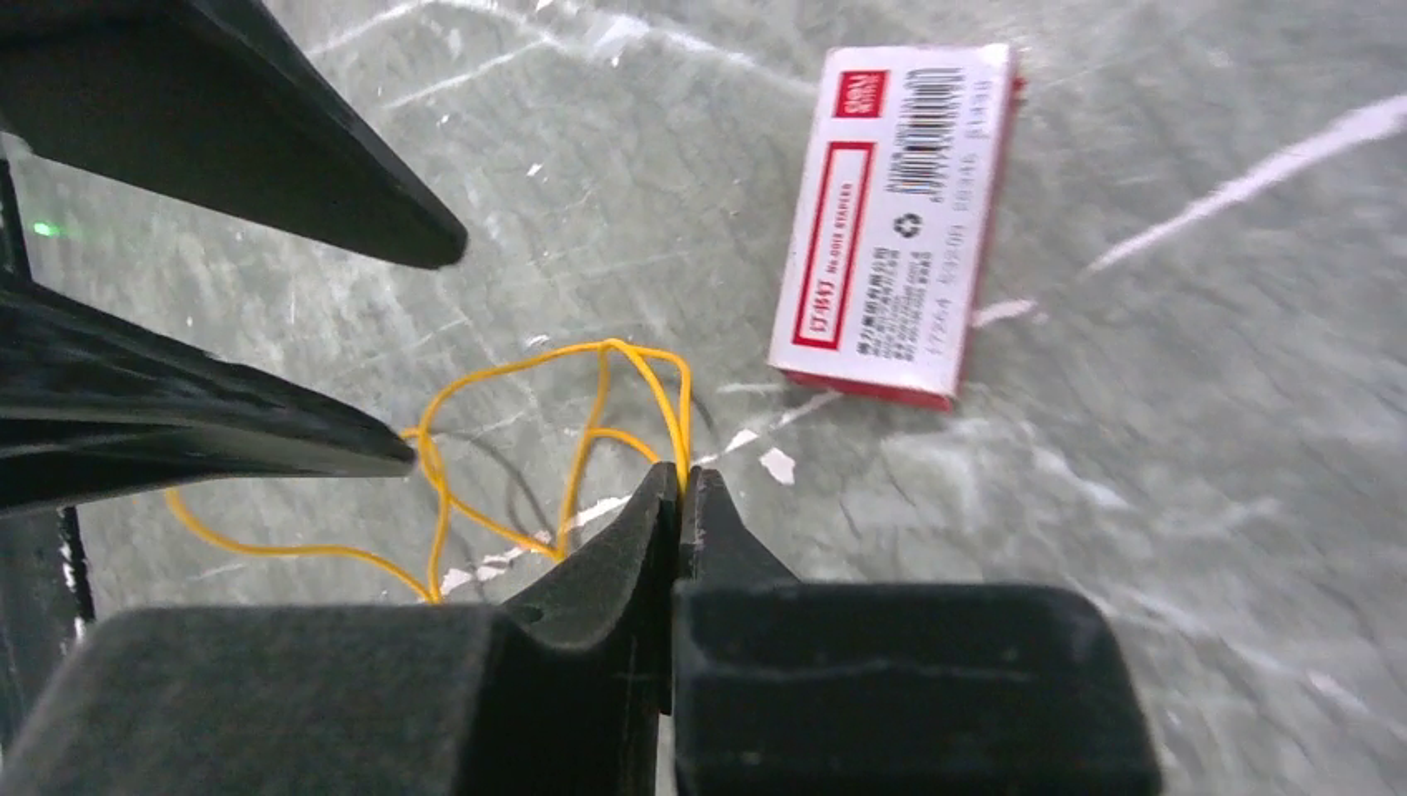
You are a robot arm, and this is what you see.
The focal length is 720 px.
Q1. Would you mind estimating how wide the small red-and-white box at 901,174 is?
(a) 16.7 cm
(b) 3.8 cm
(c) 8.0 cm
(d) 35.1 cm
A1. b

